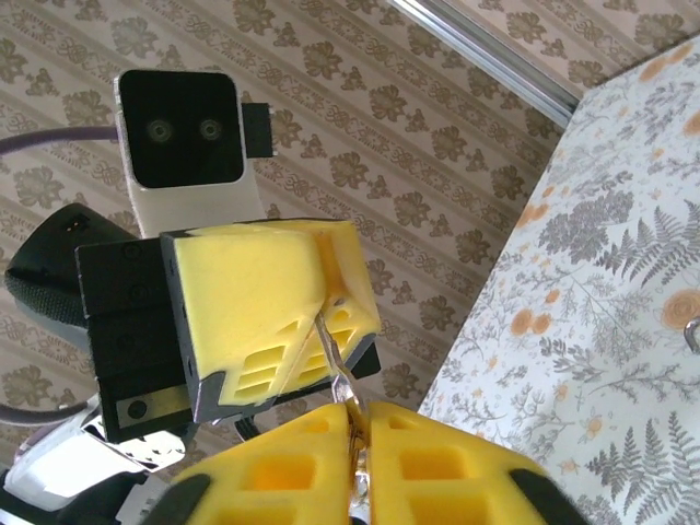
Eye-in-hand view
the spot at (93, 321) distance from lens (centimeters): 13.7
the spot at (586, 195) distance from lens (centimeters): 58.7
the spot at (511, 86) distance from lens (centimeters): 80.6
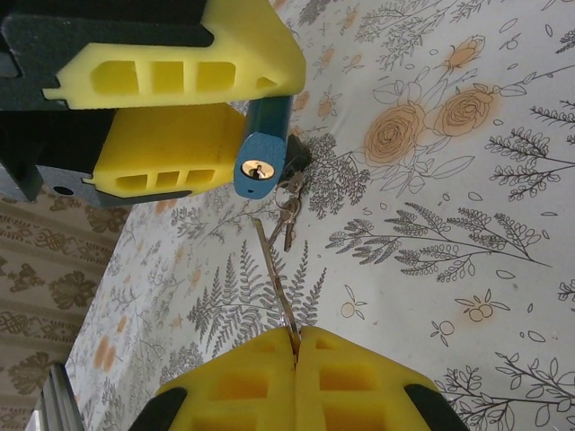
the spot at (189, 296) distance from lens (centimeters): 31.5
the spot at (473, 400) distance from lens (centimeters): 12.4
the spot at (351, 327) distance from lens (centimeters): 17.5
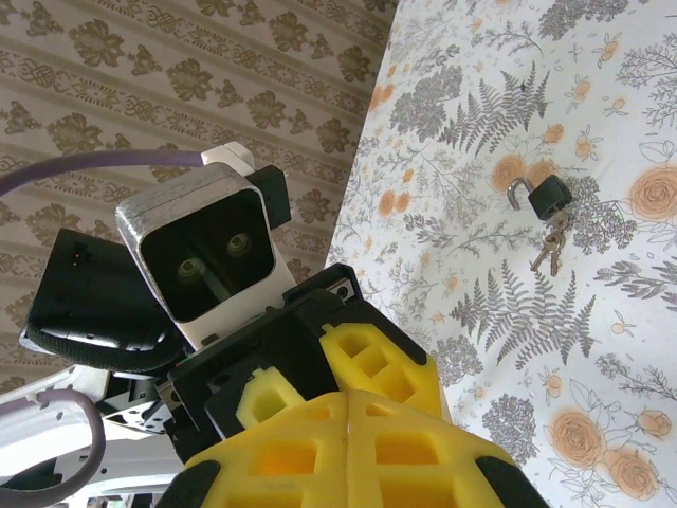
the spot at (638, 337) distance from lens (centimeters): 29.2
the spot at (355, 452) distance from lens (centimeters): 6.5
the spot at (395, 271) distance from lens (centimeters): 56.3
